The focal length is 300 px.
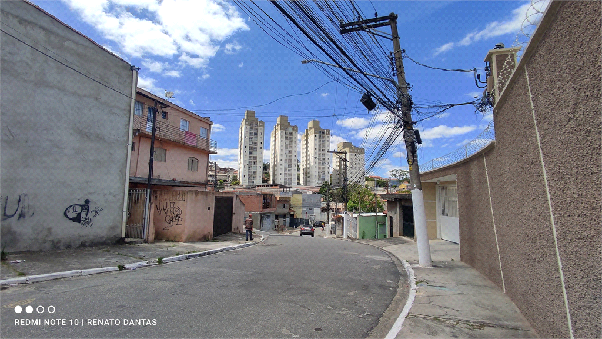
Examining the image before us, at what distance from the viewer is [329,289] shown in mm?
6020

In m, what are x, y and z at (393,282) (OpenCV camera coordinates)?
(2.25, 2.75, 7.20)

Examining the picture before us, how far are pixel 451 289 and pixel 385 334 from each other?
9.83 feet

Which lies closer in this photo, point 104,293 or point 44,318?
point 44,318

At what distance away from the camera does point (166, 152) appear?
19.7 metres

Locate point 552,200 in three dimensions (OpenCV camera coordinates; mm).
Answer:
(2955, 363, 3486)

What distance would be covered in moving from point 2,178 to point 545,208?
1173 cm

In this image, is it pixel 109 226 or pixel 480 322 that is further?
pixel 109 226

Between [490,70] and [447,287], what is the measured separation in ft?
19.4

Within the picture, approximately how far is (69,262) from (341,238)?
24.6 metres

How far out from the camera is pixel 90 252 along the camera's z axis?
912 centimetres

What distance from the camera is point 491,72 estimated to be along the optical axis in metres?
8.02

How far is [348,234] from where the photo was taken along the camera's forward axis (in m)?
27.8

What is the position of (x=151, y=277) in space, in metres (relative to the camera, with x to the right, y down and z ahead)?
(-3.32, 2.40, 6.61)

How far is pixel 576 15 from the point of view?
116 inches

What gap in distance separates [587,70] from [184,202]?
1329 cm

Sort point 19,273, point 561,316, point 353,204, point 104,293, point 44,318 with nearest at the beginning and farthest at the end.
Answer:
1. point 561,316
2. point 44,318
3. point 104,293
4. point 19,273
5. point 353,204

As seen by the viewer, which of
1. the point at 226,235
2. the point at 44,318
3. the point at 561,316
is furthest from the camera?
the point at 226,235

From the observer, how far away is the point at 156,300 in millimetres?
4879

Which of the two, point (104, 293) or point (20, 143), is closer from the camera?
point (104, 293)

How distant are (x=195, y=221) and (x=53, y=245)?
5.47 m

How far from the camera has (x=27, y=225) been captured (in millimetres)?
8312

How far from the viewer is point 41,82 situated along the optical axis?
346 inches
